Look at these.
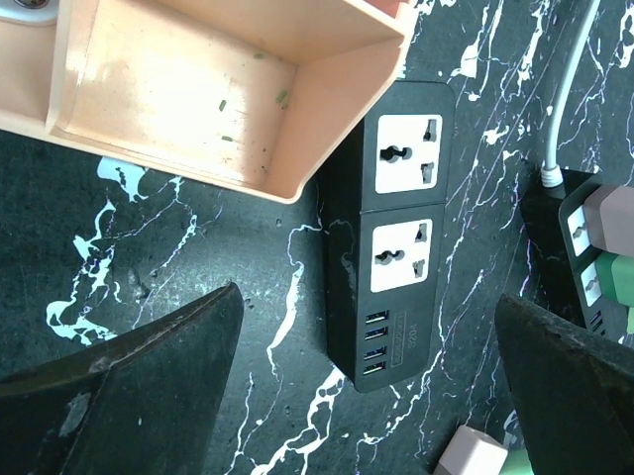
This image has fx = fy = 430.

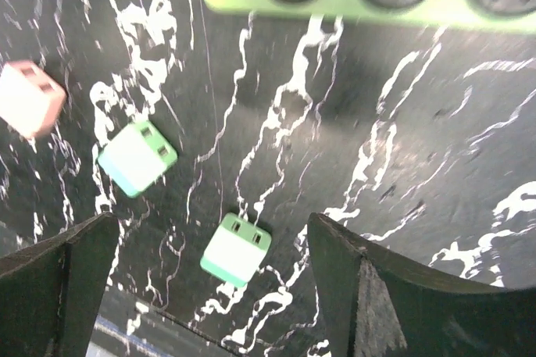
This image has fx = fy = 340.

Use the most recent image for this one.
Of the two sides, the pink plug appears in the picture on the left.
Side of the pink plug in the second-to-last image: right.
